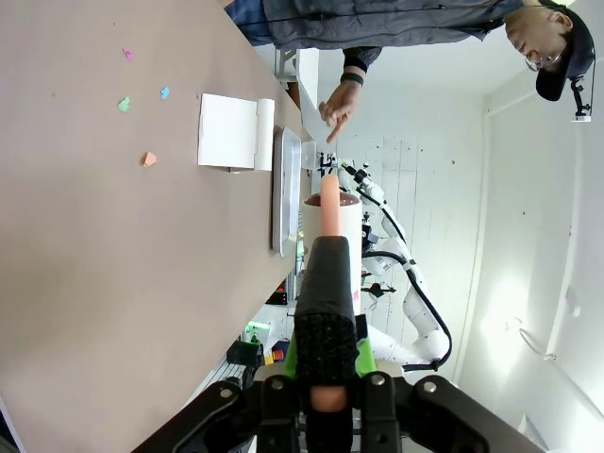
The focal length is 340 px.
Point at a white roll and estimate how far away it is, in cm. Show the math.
Position in the image: (265, 109)
Endpoints: (263, 170), (265, 99)
Size in pixels = sqrt((265 - 263)^2 + (170 - 99)^2) = 71 px
Actual size: about 10.6 cm
Depth = focal length * actual size / size in pixels = 340 * 10.6 / 71 = 50.8 cm
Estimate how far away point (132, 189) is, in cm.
31.2
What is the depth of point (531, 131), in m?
2.48
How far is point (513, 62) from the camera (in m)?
2.46
